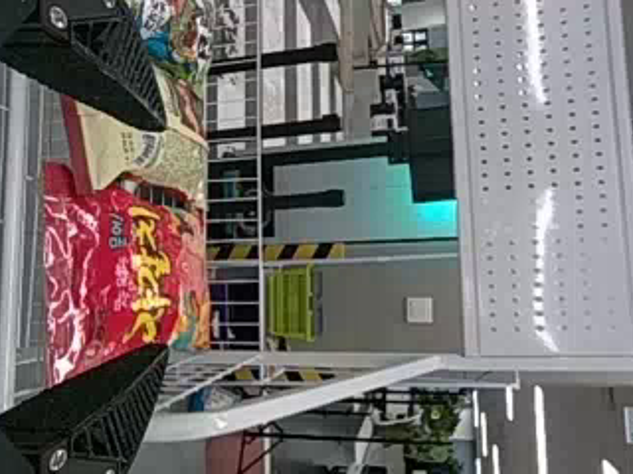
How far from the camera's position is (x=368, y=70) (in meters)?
7.694

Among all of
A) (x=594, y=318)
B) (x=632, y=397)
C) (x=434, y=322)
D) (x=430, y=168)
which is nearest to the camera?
(x=594, y=318)

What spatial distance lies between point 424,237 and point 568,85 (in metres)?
1.673

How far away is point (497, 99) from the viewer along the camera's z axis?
51.5cm

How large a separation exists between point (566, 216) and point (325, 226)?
71.60 inches

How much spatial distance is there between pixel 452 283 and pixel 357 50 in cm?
621.7

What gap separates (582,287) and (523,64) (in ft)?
0.913

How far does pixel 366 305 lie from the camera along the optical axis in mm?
2132

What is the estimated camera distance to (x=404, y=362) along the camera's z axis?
1.574ft

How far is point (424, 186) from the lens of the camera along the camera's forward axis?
1530 mm

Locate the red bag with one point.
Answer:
(97, 275)

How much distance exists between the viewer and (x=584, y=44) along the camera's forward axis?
0.500 m

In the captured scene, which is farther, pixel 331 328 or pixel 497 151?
pixel 331 328

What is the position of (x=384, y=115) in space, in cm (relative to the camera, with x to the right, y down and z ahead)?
(149.8, -265.1, 927.8)

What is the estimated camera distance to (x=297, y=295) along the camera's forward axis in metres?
1.952

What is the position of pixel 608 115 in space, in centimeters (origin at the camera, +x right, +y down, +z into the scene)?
(34.2, -14.3, 48.2)

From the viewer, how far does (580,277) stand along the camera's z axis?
46.8 centimetres

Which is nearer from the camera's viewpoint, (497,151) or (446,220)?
(497,151)
